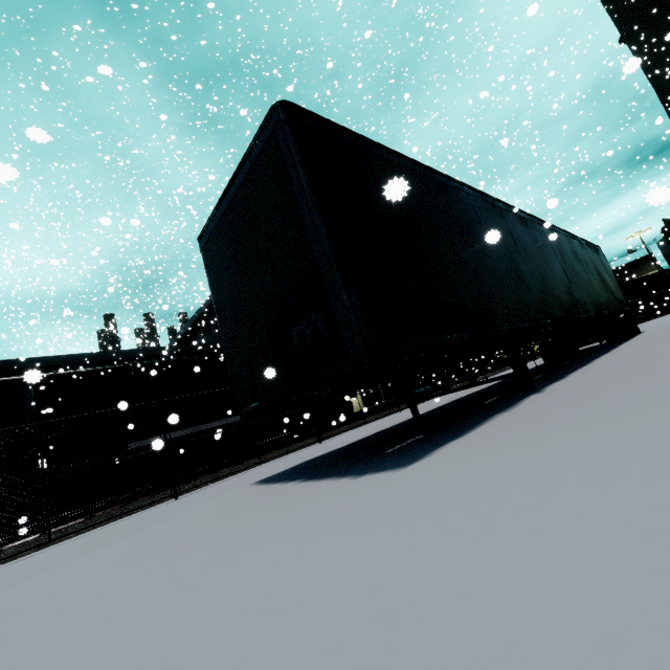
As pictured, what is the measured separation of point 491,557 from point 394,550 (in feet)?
1.31

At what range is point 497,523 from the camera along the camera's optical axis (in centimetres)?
124

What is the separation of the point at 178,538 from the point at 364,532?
1.90 meters

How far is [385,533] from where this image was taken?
1.47 meters

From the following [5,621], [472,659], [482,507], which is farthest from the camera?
[5,621]

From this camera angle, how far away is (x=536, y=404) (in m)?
3.61

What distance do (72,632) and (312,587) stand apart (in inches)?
46.2

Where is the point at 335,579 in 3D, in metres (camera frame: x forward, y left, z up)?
(1.20, 0.00, -0.88)

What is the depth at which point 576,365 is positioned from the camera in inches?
276

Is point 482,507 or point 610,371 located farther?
point 610,371

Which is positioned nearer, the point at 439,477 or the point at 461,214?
the point at 439,477

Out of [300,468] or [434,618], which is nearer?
[434,618]

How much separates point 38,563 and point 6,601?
3.12m

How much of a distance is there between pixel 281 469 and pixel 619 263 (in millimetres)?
59481

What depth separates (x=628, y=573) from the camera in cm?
80

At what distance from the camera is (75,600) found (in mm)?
1919

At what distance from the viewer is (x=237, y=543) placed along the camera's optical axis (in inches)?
79.5

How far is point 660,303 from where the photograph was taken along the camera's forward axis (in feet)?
113

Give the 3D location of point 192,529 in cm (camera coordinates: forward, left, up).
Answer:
(282, 120, -164)

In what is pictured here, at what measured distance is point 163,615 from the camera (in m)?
1.37

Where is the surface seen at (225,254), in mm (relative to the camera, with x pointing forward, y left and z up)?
(4555, 1487, 1089)

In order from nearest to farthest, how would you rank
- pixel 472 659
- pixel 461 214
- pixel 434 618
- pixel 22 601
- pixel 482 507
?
pixel 472 659 → pixel 434 618 → pixel 482 507 → pixel 22 601 → pixel 461 214

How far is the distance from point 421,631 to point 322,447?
30.0 feet
